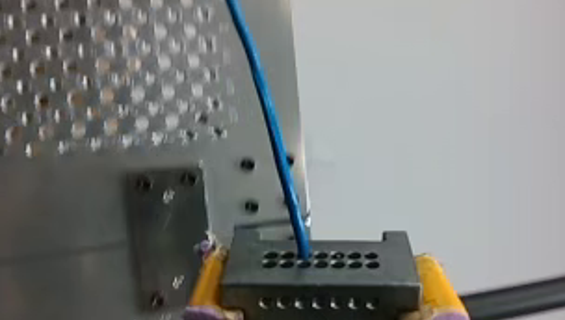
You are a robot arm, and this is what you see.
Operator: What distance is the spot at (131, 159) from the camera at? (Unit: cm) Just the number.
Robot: 38.9
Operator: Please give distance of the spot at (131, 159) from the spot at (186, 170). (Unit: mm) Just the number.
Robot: 38
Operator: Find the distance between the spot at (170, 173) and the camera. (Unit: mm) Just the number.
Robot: 391
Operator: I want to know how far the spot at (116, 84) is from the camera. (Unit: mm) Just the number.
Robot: 386
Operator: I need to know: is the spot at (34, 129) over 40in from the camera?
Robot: nope
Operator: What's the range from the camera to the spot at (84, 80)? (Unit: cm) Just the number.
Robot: 38.4
